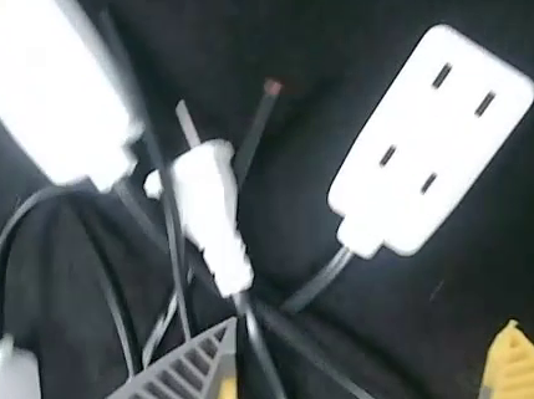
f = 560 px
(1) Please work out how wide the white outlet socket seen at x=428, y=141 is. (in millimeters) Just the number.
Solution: 30
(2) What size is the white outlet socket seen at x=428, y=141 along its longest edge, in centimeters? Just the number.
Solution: 5.7
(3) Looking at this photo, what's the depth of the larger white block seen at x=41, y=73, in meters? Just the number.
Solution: 0.145
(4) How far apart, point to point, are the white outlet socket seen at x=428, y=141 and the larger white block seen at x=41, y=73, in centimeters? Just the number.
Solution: 9.9
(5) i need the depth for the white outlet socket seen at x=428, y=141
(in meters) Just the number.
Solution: 0.136
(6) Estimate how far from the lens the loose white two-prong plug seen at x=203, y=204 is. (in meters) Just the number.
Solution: 0.150
